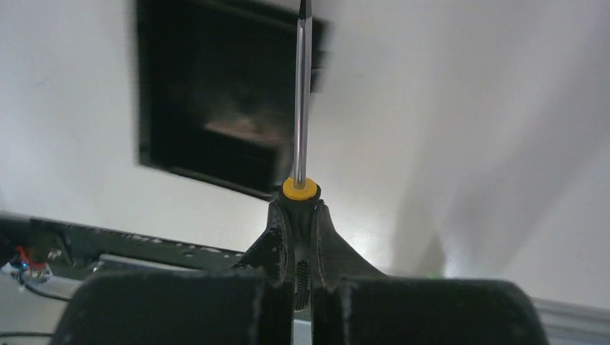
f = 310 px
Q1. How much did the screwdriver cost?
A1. I can't tell what the screwdriver cost from a photo.

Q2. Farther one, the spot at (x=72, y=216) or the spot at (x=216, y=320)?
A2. the spot at (x=72, y=216)

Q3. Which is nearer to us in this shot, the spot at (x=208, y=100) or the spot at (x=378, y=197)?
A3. the spot at (x=208, y=100)

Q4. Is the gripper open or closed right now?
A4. The gripper looks closed around the handle of a screwdriver.

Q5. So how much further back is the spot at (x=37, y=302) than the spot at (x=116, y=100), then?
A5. 197 mm

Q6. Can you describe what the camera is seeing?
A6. Dark gripper fingers at the bottom of the view hold a screwdriver with a metal shaft, a black handle and a yellow collar. Behind it is a pale surface with a blurry, dark, four-sided object on it. Some wires and other dark items can be seen at the lower left.

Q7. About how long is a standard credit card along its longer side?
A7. A standard credit card is about 8.6 centimetres long.

